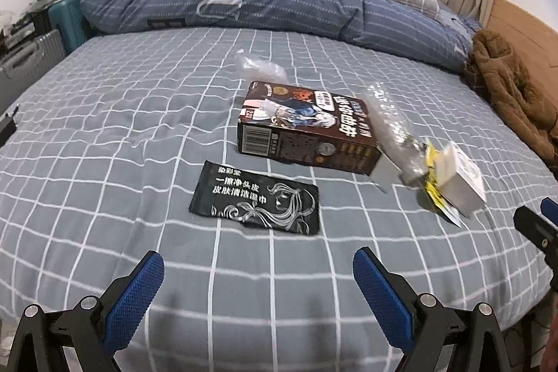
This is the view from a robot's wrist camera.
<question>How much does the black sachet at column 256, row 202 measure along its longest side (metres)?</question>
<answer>Approx. 0.119 metres.</answer>
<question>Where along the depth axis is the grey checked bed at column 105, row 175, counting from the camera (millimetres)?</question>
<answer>Approx. 224 millimetres.</answer>
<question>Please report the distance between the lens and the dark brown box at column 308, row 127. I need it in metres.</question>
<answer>Approx. 0.228 metres.</answer>
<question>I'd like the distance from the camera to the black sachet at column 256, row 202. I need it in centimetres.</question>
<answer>Approx. 21.6 centimetres.</answer>
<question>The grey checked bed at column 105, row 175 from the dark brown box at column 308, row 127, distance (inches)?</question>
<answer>Approx. 8.8 inches.</answer>
